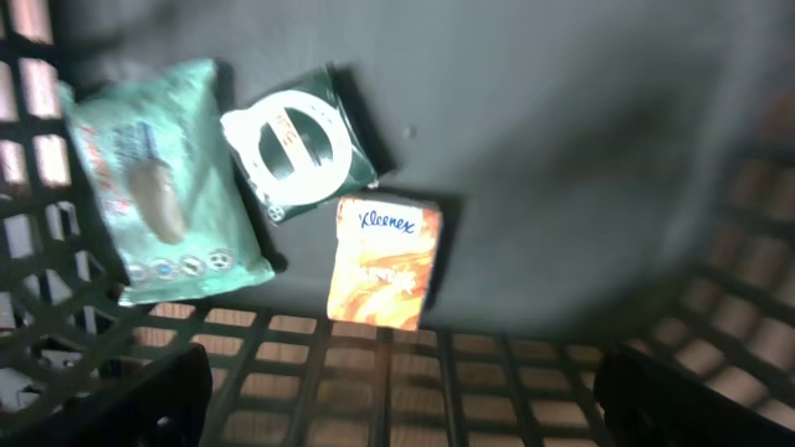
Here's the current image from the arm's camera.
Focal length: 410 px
Input: Am I right that the orange-and-white Kleenex pack is wider than 2cm? Answer yes or no.
Output: Yes.
Input: Guess how far the orange-and-white Kleenex pack is from the lens. Answer in cm. A rough figure will do. Reply in plain English.
Output: 21cm.
